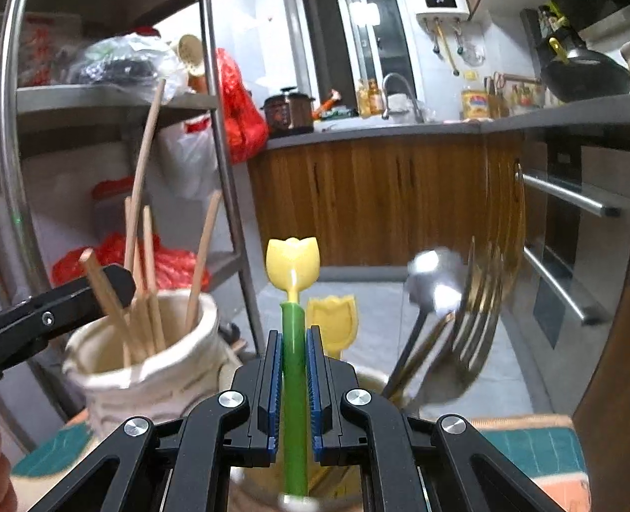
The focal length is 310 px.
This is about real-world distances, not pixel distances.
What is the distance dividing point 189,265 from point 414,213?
1110mm

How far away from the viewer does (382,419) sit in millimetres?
69

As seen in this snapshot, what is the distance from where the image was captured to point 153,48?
42.3cm

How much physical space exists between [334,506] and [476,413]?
872mm

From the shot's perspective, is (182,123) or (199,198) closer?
(182,123)

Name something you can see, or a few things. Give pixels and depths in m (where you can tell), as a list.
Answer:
- green pick [294,384]: 0.107 m
- metal cup [376,379]: 0.127 m
- cream jar [145,379]: 0.091 m
- spoon [431,283]: 0.112 m
- fork [481,314]

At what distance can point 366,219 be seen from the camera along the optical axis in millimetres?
1497

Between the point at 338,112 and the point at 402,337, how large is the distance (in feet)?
4.865

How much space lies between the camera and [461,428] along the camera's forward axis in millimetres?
64

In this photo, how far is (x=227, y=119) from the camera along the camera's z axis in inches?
48.48

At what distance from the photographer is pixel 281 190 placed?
1563 millimetres

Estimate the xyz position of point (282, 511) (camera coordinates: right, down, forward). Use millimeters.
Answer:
(-9, 86, 77)

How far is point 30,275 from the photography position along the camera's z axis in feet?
0.932

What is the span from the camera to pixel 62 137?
22.26 inches

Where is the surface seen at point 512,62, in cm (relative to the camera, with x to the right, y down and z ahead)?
(112.7, -108.5, 121.3)

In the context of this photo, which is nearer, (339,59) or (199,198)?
(199,198)

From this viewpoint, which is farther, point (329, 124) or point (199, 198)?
point (329, 124)

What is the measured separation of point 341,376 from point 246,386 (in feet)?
0.095
